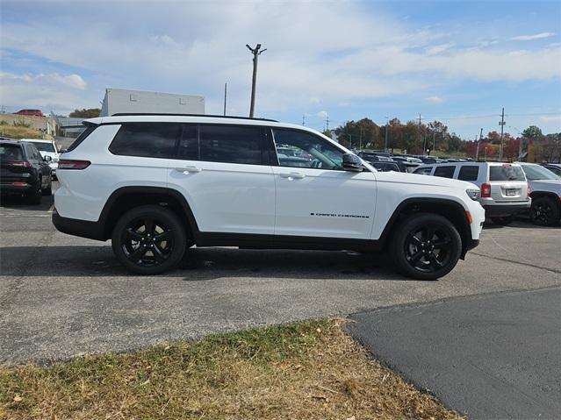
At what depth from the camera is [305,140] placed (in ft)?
19.2

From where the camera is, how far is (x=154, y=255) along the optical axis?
5.67m

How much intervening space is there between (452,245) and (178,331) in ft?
11.9

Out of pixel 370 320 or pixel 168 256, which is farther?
pixel 168 256

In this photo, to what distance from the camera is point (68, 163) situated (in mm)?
5576

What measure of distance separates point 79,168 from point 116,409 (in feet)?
11.5

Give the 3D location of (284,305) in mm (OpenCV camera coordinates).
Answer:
(34, 928, 4680)

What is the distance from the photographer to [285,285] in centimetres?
543

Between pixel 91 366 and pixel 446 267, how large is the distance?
430 cm

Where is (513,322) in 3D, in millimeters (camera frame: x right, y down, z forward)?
(2160, 1043, 4479)

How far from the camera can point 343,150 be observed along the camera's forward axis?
584 centimetres

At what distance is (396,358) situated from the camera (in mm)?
3575

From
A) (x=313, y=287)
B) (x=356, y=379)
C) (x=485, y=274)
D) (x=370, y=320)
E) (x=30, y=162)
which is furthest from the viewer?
(x=30, y=162)

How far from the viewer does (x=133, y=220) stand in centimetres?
560

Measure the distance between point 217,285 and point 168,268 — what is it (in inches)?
28.8

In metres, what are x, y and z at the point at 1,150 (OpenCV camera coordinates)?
(-7.00, -1.50, 12.12)

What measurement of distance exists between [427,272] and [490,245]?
3.93 meters

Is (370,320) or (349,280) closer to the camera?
(370,320)

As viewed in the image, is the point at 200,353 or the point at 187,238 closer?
the point at 200,353

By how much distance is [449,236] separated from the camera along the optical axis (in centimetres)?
595

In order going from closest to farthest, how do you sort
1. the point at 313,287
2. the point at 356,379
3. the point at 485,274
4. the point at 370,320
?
the point at 356,379
the point at 370,320
the point at 313,287
the point at 485,274

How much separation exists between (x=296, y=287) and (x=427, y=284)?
163 centimetres

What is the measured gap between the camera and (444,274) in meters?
5.99
